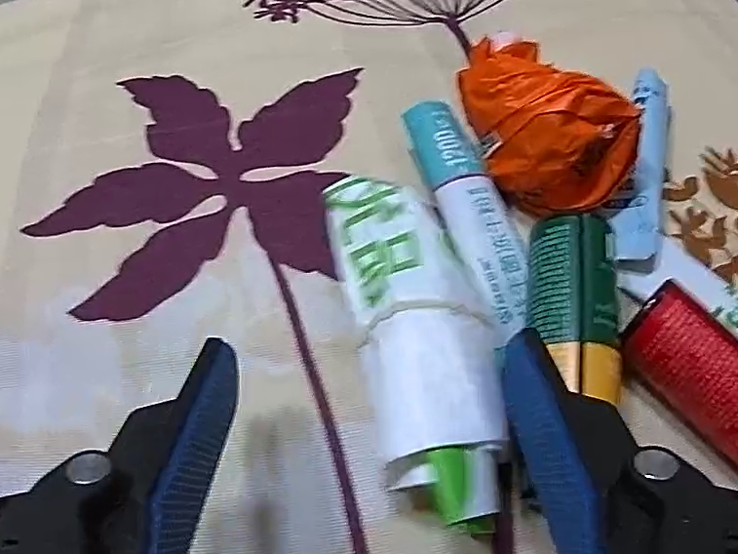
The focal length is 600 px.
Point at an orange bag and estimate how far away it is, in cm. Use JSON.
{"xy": [559, 134], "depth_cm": 15.6}
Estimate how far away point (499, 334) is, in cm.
14.6
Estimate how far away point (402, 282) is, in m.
0.13
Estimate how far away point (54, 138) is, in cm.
20.5
